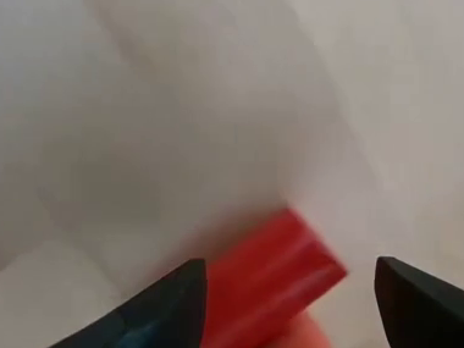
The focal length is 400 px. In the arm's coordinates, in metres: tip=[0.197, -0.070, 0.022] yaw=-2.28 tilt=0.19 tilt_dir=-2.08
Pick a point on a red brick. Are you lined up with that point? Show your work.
Red brick: at (260, 290)
Going straight down, the gripper lands at: (273, 250)
Error right in the image ≈ -0.005 m
Error up in the image ≈ -0.011 m
Image right, in the arm's axes = (cos(yaw), sin(yaw)) = (cos(-2.28), sin(-2.28)) = (-0.651, -0.759)
Image up, in the arm's axes = (-sin(yaw), cos(yaw)) = (0.759, -0.651)
Move = error right · image right + error up · image up = -0.005 · (-0.651, -0.759) + (-0.011) · (0.759, -0.651) = (-0.005, 0.011) m
New position = tip + move = (0.197, -0.070) + (-0.005, 0.011) = (0.192, -0.059) m
Distance to move = √((-0.005)² + 0.011²) = 0.012 m
Lined up (within 0.02 m)? 0.012 < 0.02, so yes
